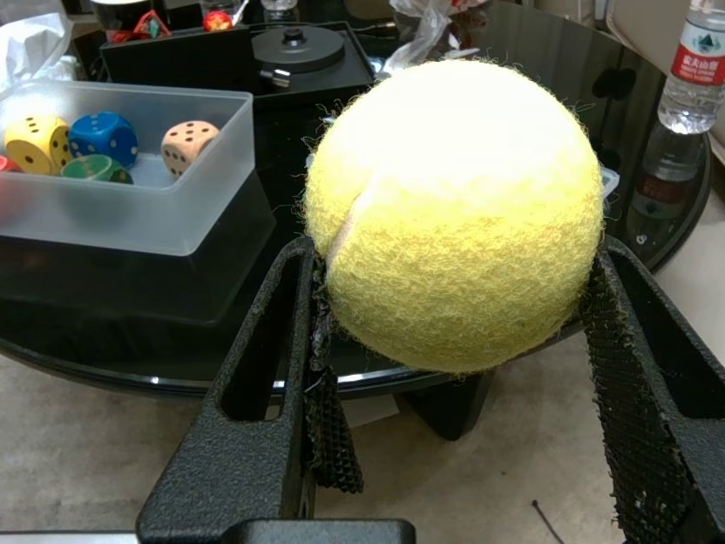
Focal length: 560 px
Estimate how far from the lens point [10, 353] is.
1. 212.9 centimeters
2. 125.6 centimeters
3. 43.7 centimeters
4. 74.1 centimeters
3
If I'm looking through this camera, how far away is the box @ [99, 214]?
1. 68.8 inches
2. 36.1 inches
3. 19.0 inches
3
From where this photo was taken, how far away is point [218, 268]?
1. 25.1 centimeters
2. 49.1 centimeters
2
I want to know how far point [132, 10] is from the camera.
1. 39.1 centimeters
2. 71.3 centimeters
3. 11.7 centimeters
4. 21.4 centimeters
2
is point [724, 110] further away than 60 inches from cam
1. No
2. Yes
1
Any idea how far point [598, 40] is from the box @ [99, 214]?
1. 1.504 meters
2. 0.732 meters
2
